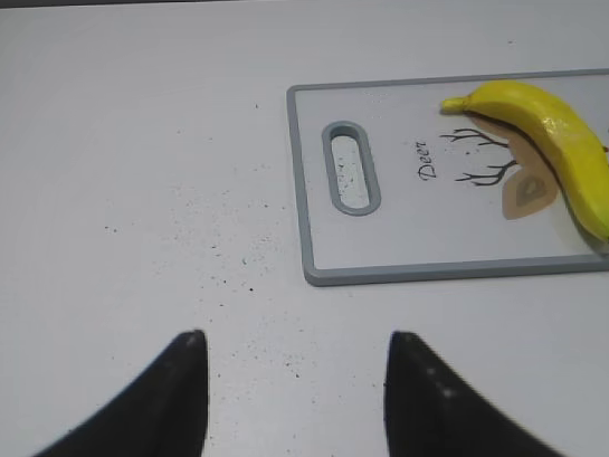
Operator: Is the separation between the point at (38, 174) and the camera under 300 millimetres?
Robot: No.
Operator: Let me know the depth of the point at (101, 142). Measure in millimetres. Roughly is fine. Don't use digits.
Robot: Four hundred eighty-one millimetres.
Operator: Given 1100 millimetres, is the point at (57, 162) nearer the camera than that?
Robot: Yes.
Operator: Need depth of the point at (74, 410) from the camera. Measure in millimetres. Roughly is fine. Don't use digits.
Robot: Three hundred thirty-one millimetres.
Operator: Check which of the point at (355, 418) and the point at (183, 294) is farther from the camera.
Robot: The point at (183, 294).
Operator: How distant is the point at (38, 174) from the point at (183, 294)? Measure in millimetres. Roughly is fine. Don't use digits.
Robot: One hundred eighty millimetres.
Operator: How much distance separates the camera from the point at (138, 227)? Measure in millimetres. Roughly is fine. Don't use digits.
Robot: Four hundred twenty-one millimetres.
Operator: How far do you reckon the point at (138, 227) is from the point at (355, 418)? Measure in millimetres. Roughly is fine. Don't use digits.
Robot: Two hundred seventeen millimetres.
